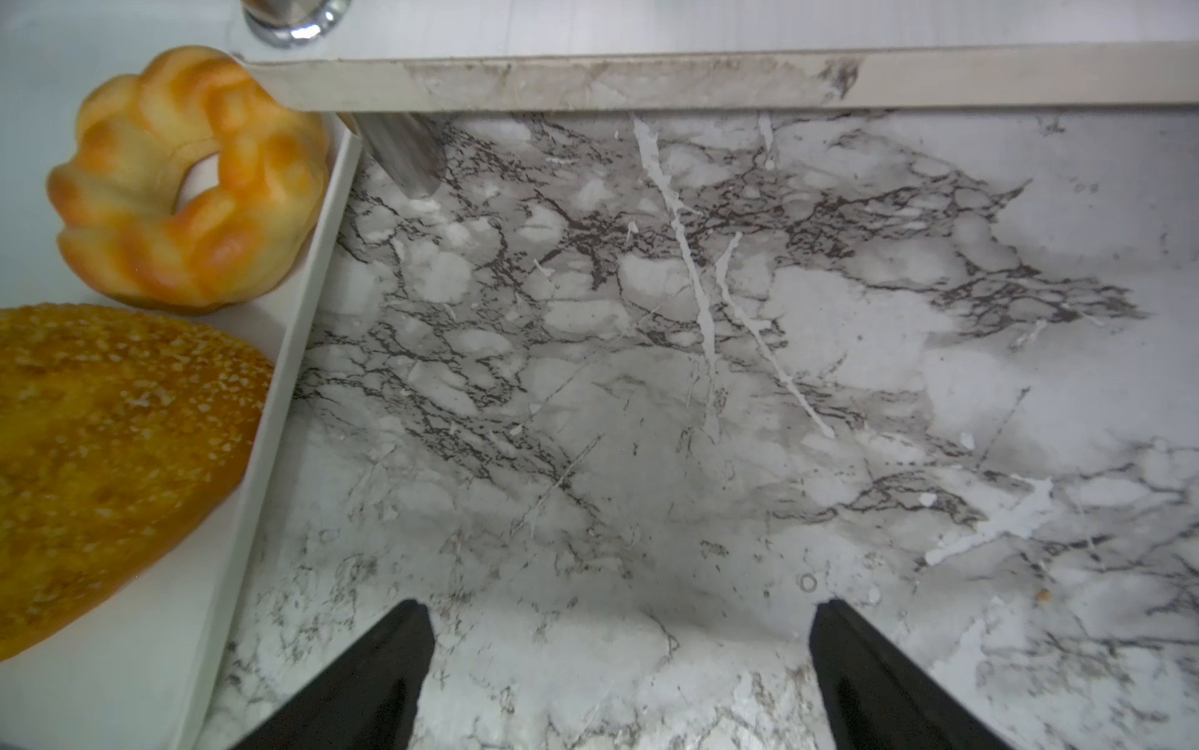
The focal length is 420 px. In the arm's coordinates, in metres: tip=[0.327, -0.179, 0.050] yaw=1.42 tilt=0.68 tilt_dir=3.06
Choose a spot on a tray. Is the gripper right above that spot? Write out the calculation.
Tray: pixel (114, 683)
Where the gripper would land: (618, 574)
Error right in the picture ≈ -0.173 m
Error up in the picture ≈ -0.035 m
Picture right, in the arm's axes = (cos(yaw), sin(yaw)) = (cos(1.42), sin(1.42)) = (0.150, 0.989)
Picture up, in the arm's axes = (-sin(yaw), cos(yaw)) = (-0.989, 0.150)
Move = error right × picture right + error up × picture up = -0.173 × (0.150, 0.989) + (-0.035) × (-0.989, 0.150) = (0.009, -0.176) m
New position = tip + move = (0.327, -0.179) + (0.009, -0.176) = (0.336, -0.355) m
Distance to move = √(0.009² + (-0.176)²) = 0.176 m
Lined up (within 0.02 m)? 0.176 ≥ 0.02, so no
